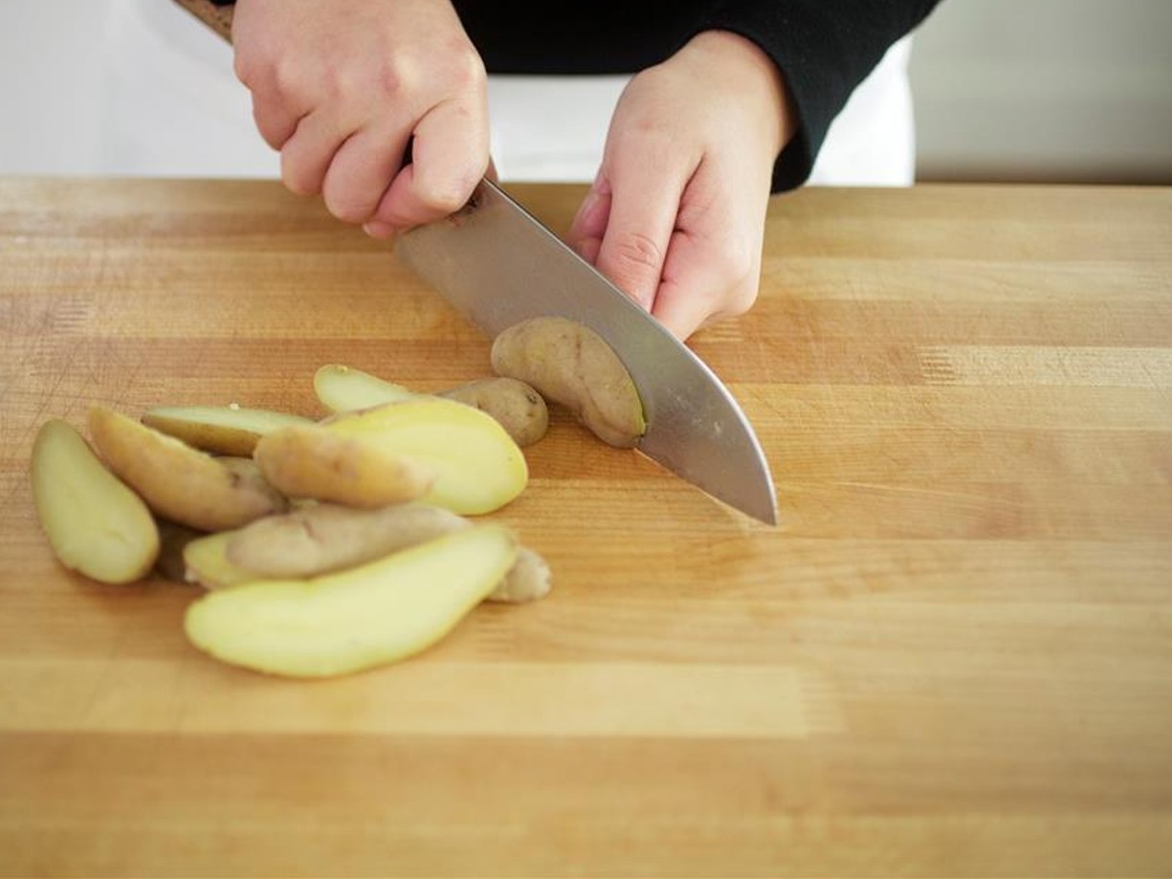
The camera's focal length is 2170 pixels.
Operator: From where this photo was taken, how far away is the potato slice at (355, 609)?
A: 56.2 in B: 25.9 in C: 263.6 in D: 121.7 in
Robot: B: 25.9 in
Operator: From where this photo was taken, how far away is the chef's knife at (566, 286)?
A: 8.5 in B: 31.0 in C: 16.2 in
Robot: B: 31.0 in
Operator: From where this photo was taken, how far away is pixel (901, 362)?
A: 15.3 in B: 32.3 in
Robot: B: 32.3 in
Operator: From where this photo was taken, how far away is pixel (610, 645)?
A: 76.4 in B: 26.6 in C: 45.1 in
Robot: B: 26.6 in
Operator: From where this photo was taken, how far away is pixel (1163, 426)?
A: 6.4 in B: 31.0 in C: 14.1 in
Robot: B: 31.0 in
Operator: From where this photo was taken, how far away is pixel (175, 151)?
A: 6.9 in B: 12.6 in C: 41.7 in D: 22.9 in
Robot: C: 41.7 in
Operator: Distance of pixel (901, 362) relative to the potato slice at (355, 609)?
A: 10.4 in B: 5.3 in C: 1.3 in D: 2.6 in
Robot: A: 10.4 in
